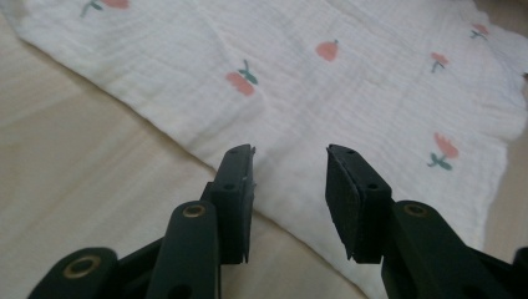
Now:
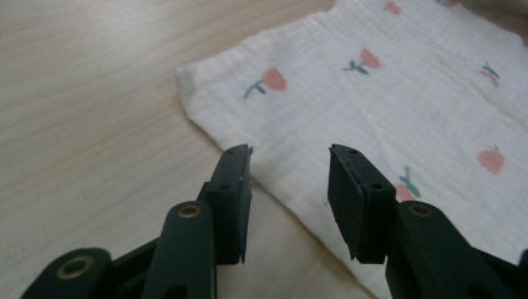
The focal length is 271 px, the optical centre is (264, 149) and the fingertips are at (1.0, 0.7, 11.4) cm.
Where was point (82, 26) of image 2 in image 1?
out of view
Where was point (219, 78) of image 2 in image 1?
[54, 2]
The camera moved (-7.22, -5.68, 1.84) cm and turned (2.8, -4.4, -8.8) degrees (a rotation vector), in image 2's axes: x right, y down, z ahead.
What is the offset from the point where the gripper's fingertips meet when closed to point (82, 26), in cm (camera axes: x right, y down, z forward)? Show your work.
Same point in image 1: out of view, so can't triangulate
Estimated depth ≈ 15.7 cm
Right of the camera = (x - centre x) · depth / focal length = (82 - 264) · 15.7 / 271 = -10.5 cm
Down from the camera = (y - centre y) · depth / focal length = (26 - 149) · 15.7 / 271 = -7.1 cm
Offset = (right, down, depth) - fingertips = (-10.5, -7.1, 15.7) - (1.0, 0.7, 11.4) = (-11.5, -7.8, 4.3) cm
Between the fingers? no
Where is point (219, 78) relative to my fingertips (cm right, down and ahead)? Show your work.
Same point in image 1: (54, 2)
Lens distortion: small
With the camera's turn undone = (54, 2) rotated by (-2.8, 4.4, 8.8) degrees = (112, -1)
Parallax in x = 112 - 219 = -107 px
Pixels from centre = 112 - 264 = -152 px
Depth = (focal length · move right - pixels from centre · move ahead) / parallax = (271 · (-7.22) - (-152) · 1.84) / (-107) = (-1956.62 - (-279.68)) / (-107) = -1676.94 / (-107) = 15.7 cm
Right of the camera = (x - centre x) · depth / focal length = (219 - 264) · 15.7 / 271 = -2.6 cm
Down from the camera = (y - centre y) · depth / focal length = (78 - 149) · 15.7 / 271 = -4.1 cm
Offset = (right, down, depth) - fingertips = (-2.6, -4.1, 15.7) - (1.0, 0.7, 11.4) = (-3.6, -4.8, 4.3) cm
Between the fingers? no
